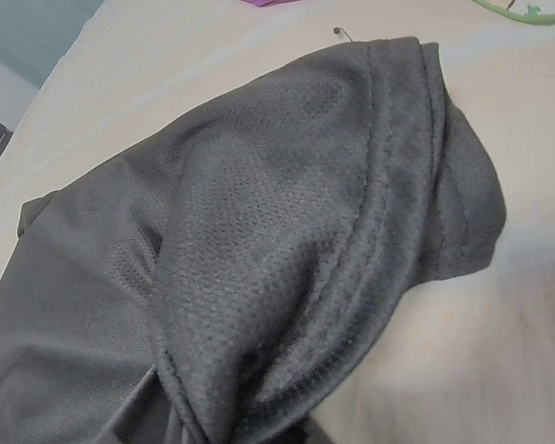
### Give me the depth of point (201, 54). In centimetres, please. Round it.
19 centimetres or so.

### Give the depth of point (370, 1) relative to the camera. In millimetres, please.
Depth: 127 millimetres.

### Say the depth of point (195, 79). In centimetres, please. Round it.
It's 18 centimetres away.

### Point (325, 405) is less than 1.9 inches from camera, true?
No.

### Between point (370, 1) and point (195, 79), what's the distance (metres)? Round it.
About 0.12 metres apart.

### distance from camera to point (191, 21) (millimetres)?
It's about 225 millimetres away.

